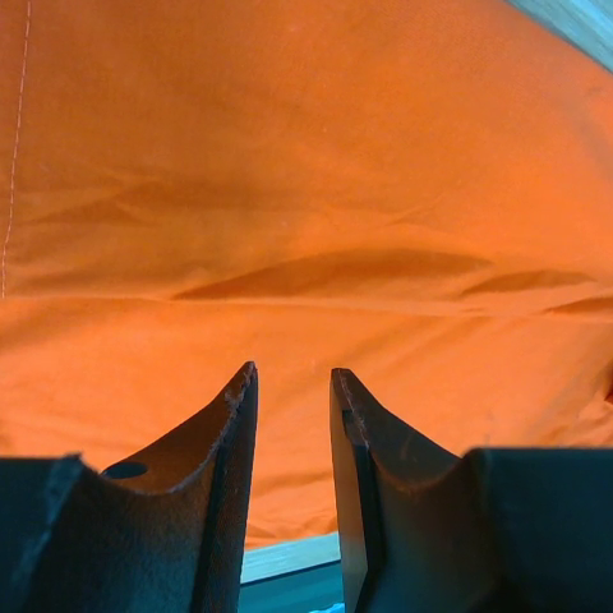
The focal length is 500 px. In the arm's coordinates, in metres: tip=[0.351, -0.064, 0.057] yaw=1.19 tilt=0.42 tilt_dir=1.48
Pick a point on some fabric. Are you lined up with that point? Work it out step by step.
Fabric: pixel (157, 194)
Going straight down, the gripper lands at: (249, 283)
Gap right in the image ≈ -0.025 m
Gap up in the image ≈ 0.041 m
Image right, in the arm's axes = (cos(yaw), sin(yaw)) = (cos(1.19), sin(1.19)) = (0.372, 0.928)
Image up, in the arm's axes = (-sin(yaw), cos(yaw)) = (-0.928, 0.372)
Move = gap right × image right + gap up × image up = -0.025 × (0.372, 0.928) + 0.041 × (-0.928, 0.372) = (-0.047, -0.008) m
Goal = tip + move = (0.351, -0.064) + (-0.047, -0.008) = (0.304, -0.072) m
Length of the move = √((-0.047)² + (-0.008)²) = 0.048 m
Lined up (within 0.02 m)? 0.048 ≥ 0.02, so no
